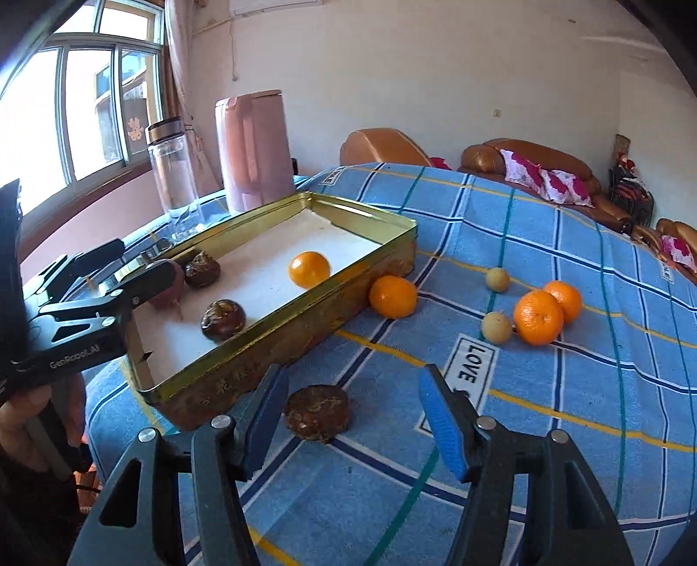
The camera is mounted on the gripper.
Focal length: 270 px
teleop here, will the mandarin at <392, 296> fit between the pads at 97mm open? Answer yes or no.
Yes
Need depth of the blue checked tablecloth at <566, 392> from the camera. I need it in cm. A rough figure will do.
Roughly 15cm from the viewpoint.
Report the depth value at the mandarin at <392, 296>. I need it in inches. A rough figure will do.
Estimated at 8in.
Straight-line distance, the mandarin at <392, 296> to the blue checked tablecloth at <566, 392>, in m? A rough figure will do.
0.17m
